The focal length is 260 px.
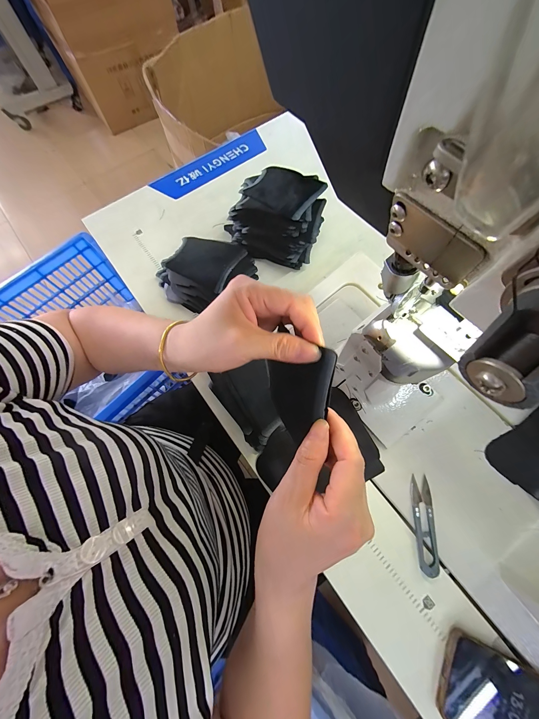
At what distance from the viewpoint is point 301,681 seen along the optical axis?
0.211 meters

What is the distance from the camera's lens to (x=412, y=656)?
27.1cm

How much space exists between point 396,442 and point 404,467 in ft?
0.102

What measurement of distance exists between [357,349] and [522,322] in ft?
0.645

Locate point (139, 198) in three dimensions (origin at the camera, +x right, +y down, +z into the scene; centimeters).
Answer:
(-25.6, -31.7, 50.7)

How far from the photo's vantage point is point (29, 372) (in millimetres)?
240

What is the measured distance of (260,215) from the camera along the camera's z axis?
404mm

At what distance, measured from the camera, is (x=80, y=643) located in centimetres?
14.4

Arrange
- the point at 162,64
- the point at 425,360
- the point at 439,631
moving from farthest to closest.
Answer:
the point at 162,64 > the point at 439,631 > the point at 425,360

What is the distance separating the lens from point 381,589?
0.294 m

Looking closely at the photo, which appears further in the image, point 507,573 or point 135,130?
point 135,130

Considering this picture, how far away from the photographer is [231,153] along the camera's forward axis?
556mm

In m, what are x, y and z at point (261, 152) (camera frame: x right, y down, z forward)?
(-0.017, -0.457, 0.566)

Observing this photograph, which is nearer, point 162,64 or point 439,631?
point 439,631

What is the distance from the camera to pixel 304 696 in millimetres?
216

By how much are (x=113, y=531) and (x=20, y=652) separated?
64 millimetres

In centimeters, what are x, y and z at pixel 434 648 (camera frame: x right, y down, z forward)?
(17.4, 30.4, 27.0)

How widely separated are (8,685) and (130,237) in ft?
1.773

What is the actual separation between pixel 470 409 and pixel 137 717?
40.9cm

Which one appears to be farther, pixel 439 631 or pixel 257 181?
pixel 257 181

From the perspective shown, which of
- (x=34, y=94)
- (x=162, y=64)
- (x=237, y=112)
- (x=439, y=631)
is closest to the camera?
(x=439, y=631)

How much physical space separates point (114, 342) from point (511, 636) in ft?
1.679

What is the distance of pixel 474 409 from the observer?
1.099 feet
